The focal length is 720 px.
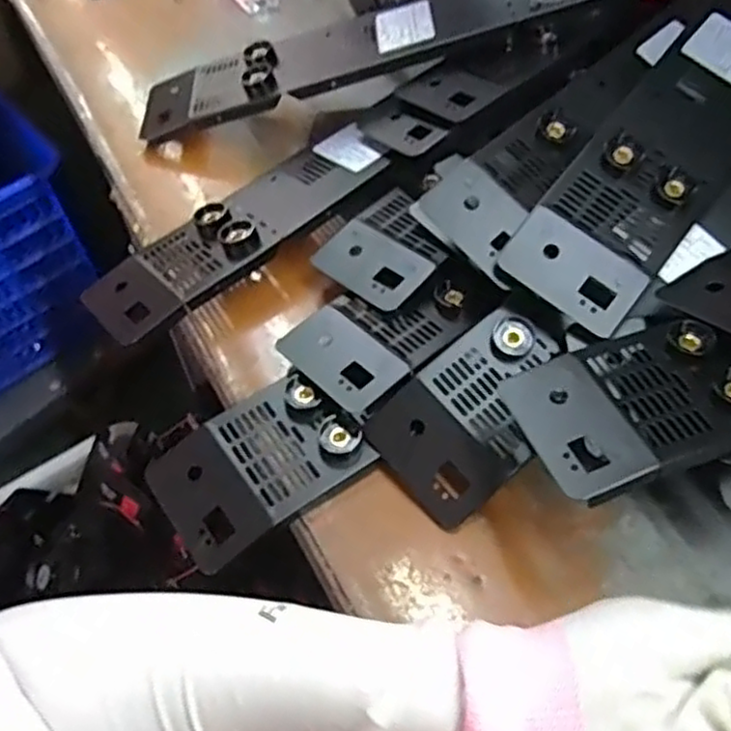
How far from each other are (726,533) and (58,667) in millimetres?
423

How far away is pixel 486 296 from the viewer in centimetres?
54.8

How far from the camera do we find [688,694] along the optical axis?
24.4 centimetres

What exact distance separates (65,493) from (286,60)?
2.197 ft

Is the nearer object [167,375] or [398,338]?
[398,338]

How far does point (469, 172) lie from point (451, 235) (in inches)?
1.87

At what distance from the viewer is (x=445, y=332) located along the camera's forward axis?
0.53 m

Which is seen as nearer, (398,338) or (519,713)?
(519,713)

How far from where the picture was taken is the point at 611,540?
48.3 centimetres

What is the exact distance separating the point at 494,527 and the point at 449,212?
234mm

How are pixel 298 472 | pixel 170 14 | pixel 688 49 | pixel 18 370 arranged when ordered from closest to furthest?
1. pixel 298 472
2. pixel 688 49
3. pixel 170 14
4. pixel 18 370

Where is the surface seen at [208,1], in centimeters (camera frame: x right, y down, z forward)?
(-18.6, -43.3, 87.3)

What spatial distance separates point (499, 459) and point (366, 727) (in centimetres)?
25.1

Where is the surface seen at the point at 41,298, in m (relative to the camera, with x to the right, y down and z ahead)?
(-0.530, -0.109, 1.212)

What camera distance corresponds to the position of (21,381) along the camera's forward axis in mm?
1275

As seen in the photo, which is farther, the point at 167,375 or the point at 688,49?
the point at 167,375

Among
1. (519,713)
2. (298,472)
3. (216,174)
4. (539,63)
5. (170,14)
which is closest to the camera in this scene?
(519,713)

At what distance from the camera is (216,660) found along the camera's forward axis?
0.950 ft

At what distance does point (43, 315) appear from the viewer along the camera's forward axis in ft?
4.05

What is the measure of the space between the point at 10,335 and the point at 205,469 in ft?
2.83

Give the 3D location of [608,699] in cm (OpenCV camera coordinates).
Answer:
(8.5, 11.7, 24.7)

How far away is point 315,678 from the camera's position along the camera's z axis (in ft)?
0.90

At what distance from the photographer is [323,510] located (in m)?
0.49
